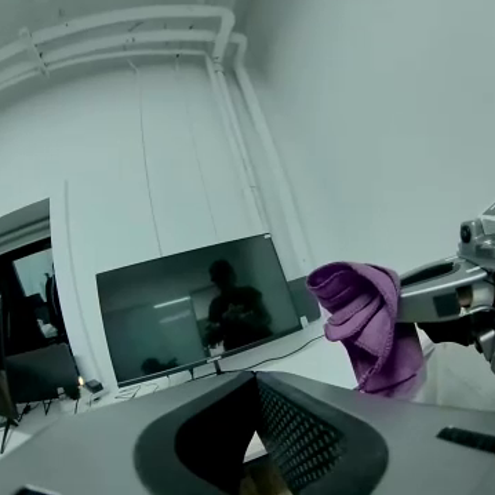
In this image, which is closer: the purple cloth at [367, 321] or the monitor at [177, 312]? Looks like the purple cloth.
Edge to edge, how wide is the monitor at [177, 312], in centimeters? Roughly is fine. It measures about 36 centimeters.
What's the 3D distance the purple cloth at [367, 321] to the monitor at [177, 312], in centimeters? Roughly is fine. About 59 centimeters.
